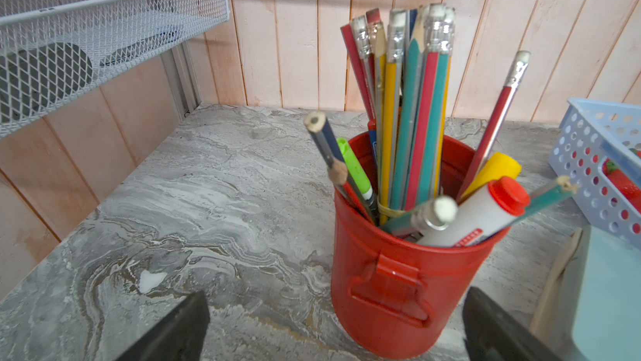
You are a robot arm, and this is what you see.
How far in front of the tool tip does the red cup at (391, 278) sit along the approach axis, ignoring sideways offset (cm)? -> 2.0 cm forward.
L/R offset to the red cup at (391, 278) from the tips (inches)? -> Approximately 1.0 in to the right.
